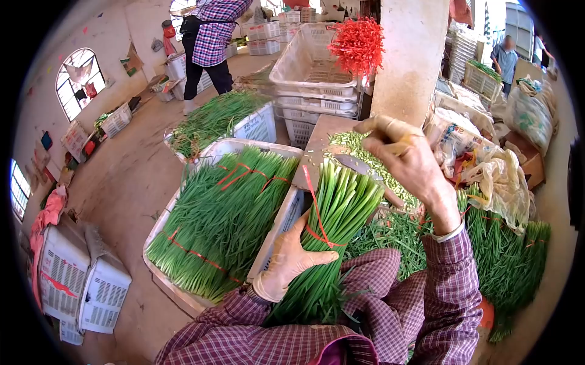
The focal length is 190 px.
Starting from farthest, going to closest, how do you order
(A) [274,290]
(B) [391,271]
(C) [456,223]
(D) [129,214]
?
(D) [129,214] > (B) [391,271] > (A) [274,290] > (C) [456,223]

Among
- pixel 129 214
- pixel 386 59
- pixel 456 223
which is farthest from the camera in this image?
pixel 129 214

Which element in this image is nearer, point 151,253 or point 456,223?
point 456,223

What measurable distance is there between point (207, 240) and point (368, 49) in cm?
84.7

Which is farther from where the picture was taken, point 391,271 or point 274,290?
point 391,271

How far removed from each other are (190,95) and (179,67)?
1.109 meters

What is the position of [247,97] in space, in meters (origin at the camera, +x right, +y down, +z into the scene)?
(-0.311, -0.533, 1.039)

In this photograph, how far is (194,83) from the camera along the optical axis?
130.1cm

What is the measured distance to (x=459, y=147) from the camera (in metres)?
0.978

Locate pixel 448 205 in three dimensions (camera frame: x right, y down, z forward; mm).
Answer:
(174, 25, 163)

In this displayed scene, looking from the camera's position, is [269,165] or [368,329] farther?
[269,165]

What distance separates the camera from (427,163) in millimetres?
176

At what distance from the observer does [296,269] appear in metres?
0.283

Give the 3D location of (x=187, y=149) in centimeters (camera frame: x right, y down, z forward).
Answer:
(-58.2, -18.0, 86.3)

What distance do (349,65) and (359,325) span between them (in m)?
0.814

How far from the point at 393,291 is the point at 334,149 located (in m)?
0.547

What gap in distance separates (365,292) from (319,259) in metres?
0.239

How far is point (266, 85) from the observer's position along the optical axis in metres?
1.226

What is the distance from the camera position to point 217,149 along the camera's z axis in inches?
32.69

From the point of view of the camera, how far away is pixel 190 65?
115.8 centimetres

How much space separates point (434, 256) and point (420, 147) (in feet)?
0.520

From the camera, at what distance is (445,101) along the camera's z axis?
1.146 metres

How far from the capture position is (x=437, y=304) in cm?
19.0
